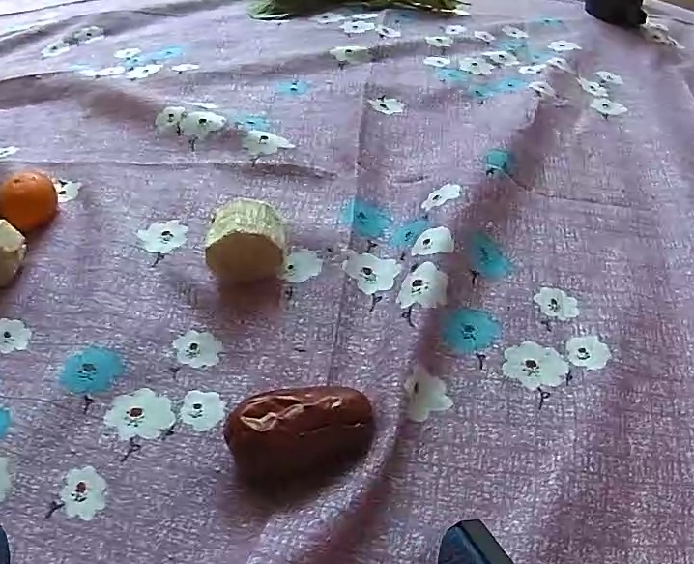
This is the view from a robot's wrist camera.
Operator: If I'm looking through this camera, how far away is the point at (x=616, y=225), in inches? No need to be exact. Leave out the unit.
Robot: 11
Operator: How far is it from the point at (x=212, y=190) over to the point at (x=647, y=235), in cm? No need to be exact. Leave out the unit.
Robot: 23
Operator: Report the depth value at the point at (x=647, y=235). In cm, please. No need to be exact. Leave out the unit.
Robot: 28
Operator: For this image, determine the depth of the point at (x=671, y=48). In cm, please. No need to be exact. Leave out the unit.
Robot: 45
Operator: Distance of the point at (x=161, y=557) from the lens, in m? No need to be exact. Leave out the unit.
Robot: 0.17
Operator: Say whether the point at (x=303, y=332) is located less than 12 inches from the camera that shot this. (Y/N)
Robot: Y
